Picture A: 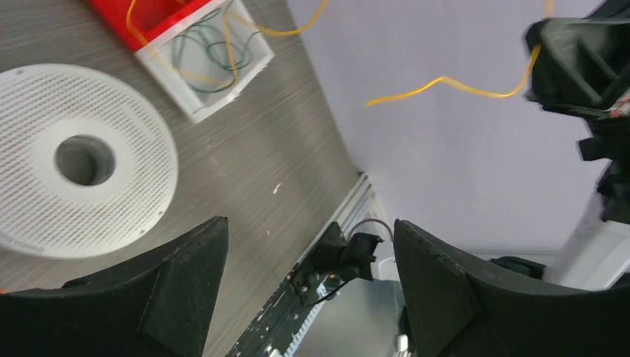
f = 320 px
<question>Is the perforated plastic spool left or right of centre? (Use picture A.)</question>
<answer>Left</answer>
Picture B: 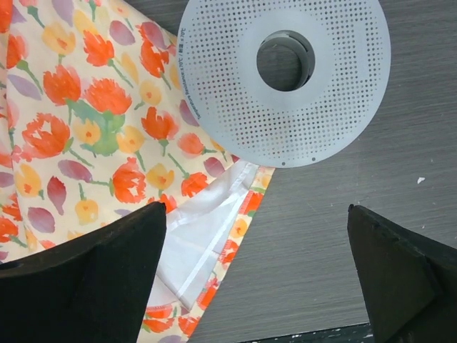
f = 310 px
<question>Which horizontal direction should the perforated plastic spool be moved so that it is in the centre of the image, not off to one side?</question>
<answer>Left</answer>
